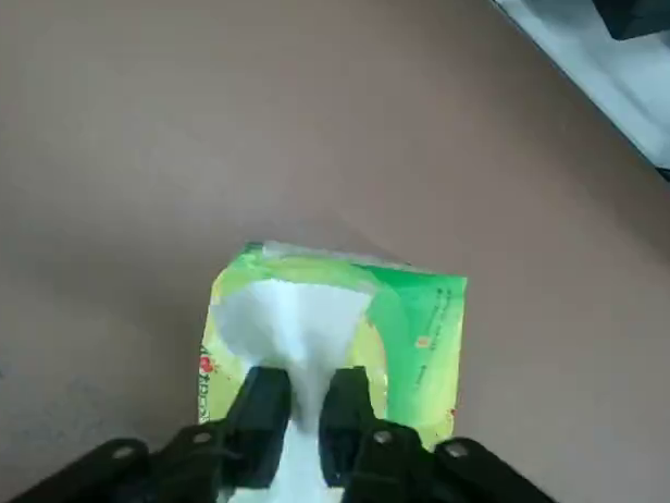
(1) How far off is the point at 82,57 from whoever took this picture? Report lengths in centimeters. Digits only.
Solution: 20.4
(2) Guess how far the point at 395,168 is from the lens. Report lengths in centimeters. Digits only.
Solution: 23.5
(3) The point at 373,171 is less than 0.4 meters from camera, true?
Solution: yes
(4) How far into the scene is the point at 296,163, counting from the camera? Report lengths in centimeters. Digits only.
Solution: 22.4
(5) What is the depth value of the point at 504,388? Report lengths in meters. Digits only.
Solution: 0.248
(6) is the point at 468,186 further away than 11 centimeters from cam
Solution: yes
